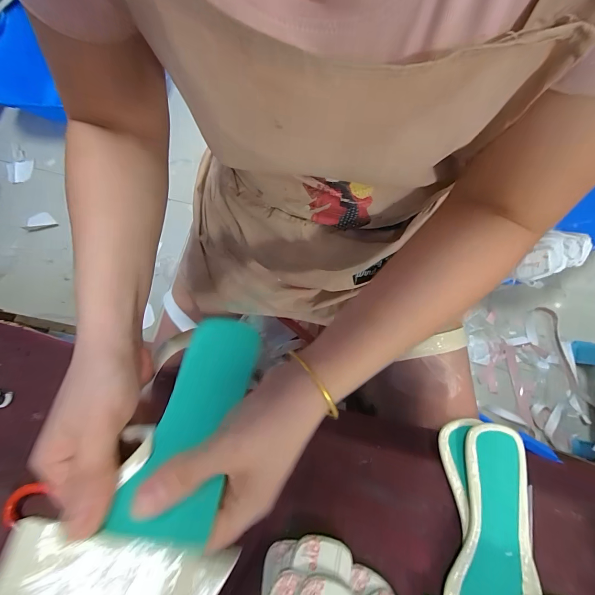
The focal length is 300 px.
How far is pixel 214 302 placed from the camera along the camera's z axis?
1.594ft

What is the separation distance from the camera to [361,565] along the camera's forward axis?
0.28 m

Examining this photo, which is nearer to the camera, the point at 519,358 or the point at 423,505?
the point at 423,505

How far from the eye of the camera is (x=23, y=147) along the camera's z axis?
119.3 centimetres

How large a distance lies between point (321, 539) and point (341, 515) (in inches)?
1.12

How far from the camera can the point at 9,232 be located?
3.565ft

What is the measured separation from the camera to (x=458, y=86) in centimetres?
13.6

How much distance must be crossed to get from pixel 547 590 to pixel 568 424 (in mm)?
936

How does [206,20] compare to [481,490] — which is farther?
[481,490]

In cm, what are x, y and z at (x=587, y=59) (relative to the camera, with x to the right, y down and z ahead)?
(11.9, -9.7, 12.2)

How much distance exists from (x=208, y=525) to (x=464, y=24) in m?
0.28

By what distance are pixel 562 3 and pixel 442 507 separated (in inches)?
14.65

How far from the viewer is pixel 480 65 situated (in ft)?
0.42

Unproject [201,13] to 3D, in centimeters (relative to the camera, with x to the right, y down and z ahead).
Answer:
(-4.3, -12.8, 13.3)

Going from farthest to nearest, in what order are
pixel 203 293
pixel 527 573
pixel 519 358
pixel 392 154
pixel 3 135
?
pixel 3 135 → pixel 519 358 → pixel 203 293 → pixel 527 573 → pixel 392 154

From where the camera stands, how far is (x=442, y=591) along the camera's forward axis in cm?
27.1

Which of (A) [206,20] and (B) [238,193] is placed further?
(B) [238,193]

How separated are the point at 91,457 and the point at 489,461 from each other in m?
0.34

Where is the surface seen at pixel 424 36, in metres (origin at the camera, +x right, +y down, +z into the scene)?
(0.055, -0.113, 0.128)

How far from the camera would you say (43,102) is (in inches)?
49.05

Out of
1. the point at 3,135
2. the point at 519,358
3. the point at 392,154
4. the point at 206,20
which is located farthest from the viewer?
the point at 3,135

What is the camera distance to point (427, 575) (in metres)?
0.28

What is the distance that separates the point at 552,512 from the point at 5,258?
5.158 ft
